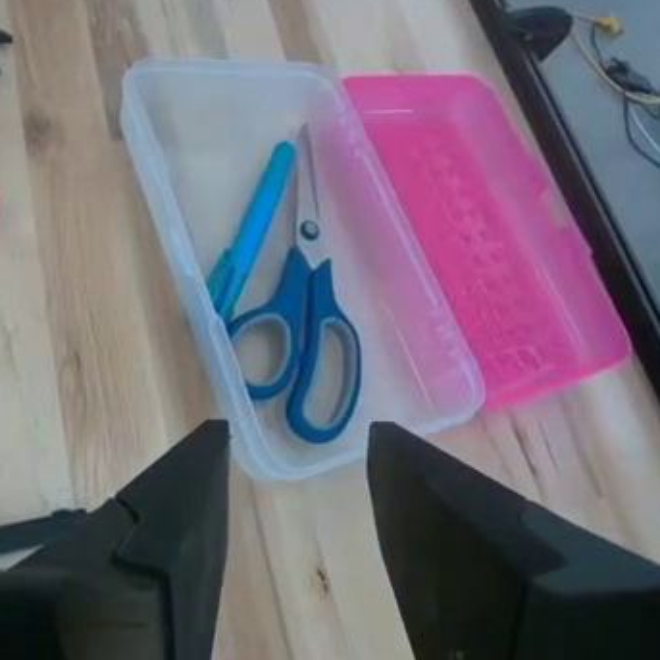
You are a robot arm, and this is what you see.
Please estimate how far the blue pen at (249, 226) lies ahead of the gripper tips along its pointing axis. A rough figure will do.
9 in.

